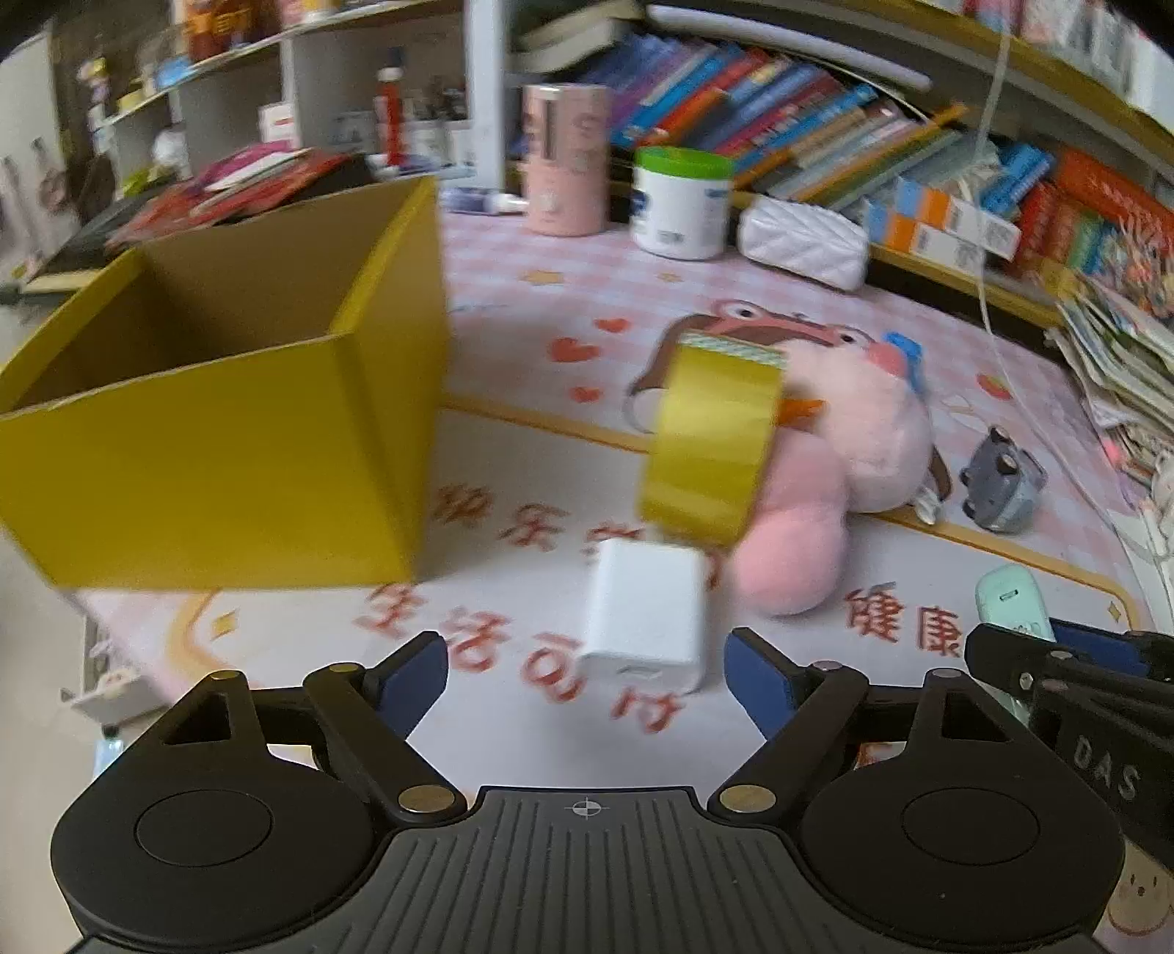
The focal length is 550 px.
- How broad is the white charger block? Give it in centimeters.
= 4.5
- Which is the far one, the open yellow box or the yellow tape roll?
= yellow tape roll
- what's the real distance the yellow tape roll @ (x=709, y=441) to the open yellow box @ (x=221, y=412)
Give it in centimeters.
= 16.9
